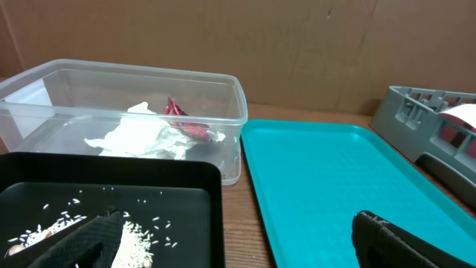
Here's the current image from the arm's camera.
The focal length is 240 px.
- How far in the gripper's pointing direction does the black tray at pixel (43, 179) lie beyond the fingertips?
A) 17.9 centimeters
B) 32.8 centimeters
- A
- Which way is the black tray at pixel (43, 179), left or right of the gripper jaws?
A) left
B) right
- A
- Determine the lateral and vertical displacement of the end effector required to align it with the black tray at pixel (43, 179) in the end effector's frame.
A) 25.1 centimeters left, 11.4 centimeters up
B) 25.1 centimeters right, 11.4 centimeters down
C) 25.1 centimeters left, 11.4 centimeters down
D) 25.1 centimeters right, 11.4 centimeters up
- C
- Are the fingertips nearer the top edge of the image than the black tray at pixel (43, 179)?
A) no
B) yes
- A
